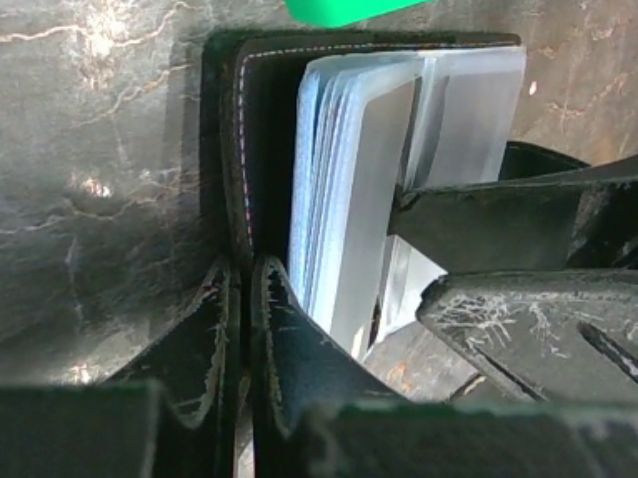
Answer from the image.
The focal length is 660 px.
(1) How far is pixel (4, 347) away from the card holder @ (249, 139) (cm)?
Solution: 6.3cm
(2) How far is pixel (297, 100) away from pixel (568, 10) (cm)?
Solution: 19.7cm
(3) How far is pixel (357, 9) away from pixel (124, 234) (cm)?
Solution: 6.1cm
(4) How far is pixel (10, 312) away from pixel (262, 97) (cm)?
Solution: 6.6cm
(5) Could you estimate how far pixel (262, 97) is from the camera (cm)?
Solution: 13.8cm
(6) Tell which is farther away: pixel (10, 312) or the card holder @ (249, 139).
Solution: the card holder @ (249, 139)
